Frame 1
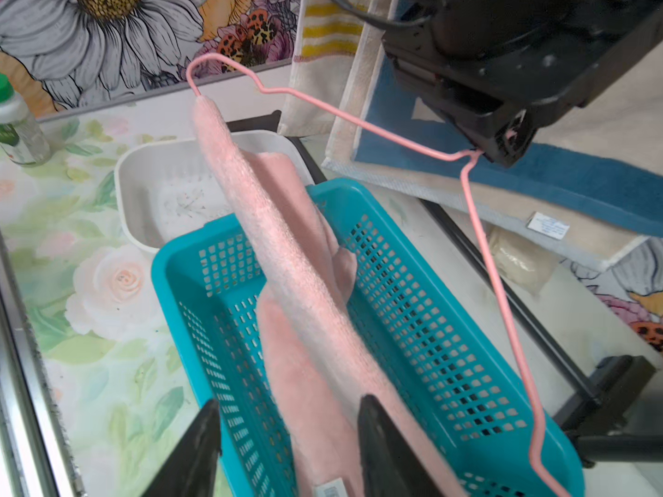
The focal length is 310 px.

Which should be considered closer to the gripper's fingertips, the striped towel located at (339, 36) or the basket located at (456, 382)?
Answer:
basket
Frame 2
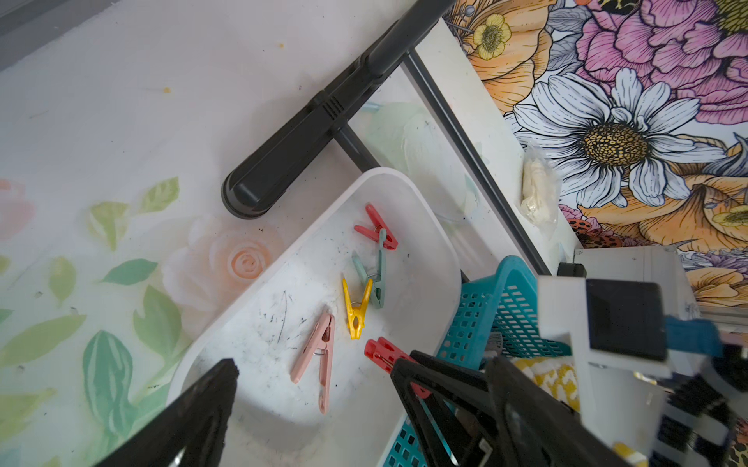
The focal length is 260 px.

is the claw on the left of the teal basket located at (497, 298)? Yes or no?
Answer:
Yes.
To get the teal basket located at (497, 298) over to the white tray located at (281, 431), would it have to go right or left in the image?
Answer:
left
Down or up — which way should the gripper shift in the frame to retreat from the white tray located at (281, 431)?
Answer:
up
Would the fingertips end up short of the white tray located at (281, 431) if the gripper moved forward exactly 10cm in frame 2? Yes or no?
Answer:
No.
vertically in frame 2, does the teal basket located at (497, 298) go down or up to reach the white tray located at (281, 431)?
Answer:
down
